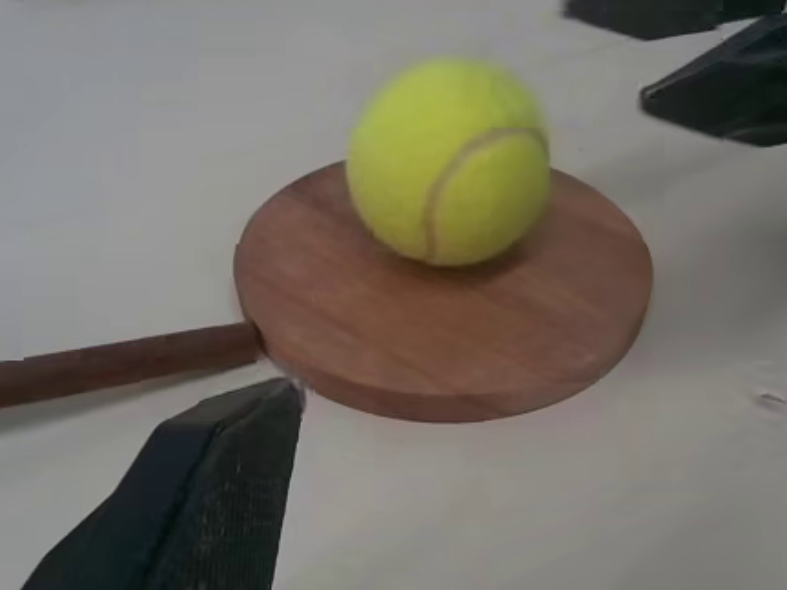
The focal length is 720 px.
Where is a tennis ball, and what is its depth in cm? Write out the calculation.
Position in the image: (449, 161)
Opposite edges: (448, 59), (448, 264)
Size in the image = 264 - 59 = 205 px
Real size: about 6.2 cm
Depth = focal length * real size / size in the image = 720 * 6.2 / 205 = 21.8 cm
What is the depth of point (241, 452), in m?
0.080
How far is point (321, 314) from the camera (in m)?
0.221
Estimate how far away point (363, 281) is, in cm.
23.3
